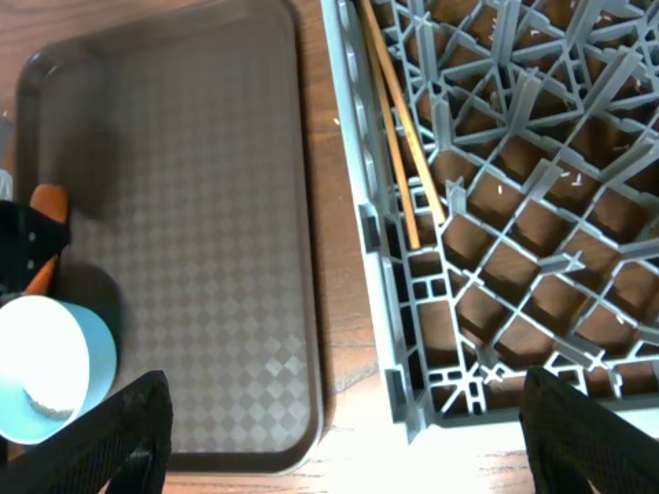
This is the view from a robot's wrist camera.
Depth of the spot at column 224, row 346 from the viewer (inches)?
Answer: 15.1
Which sits further from the lens, the spot at column 606, row 438 or the spot at column 264, row 277?
Answer: spot at column 264, row 277
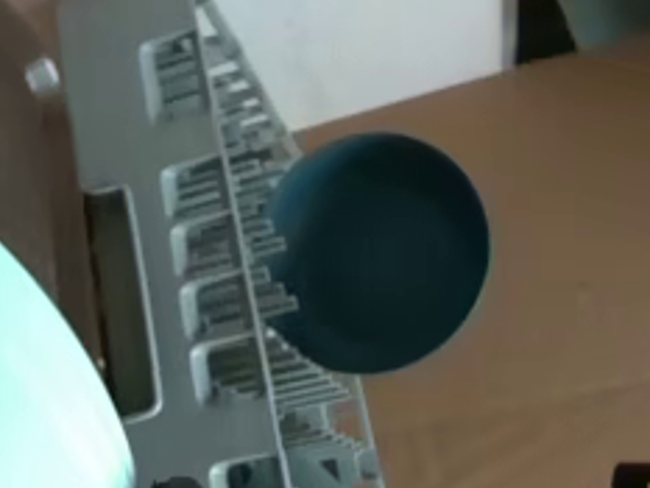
Depth of the spot at column 171, row 447 from the viewer (inches)?
Answer: 21.0
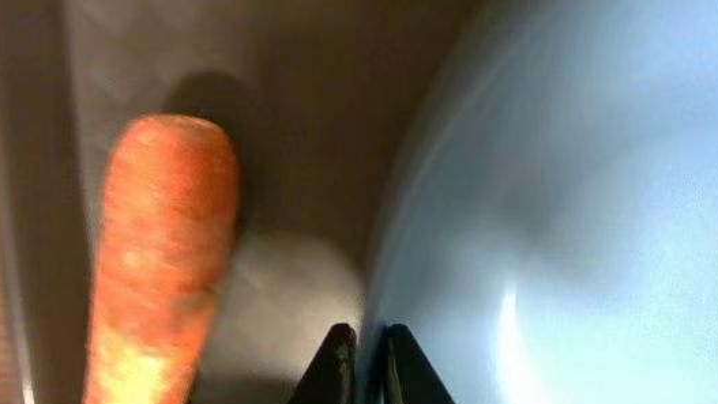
Depth of the spot at column 649, row 381 from the viewer (inches)?
Answer: 4.8
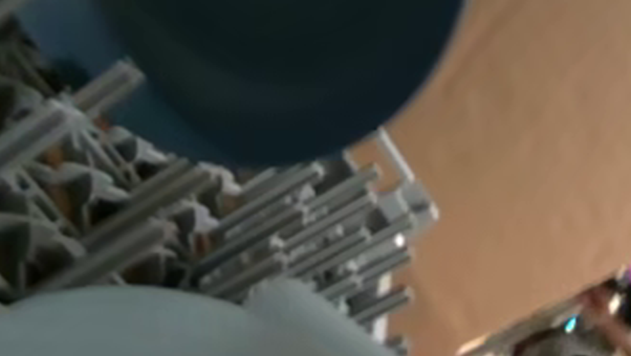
Depth of the spot at column 75, row 81 from the viewer (inches)?
Answer: 11.2
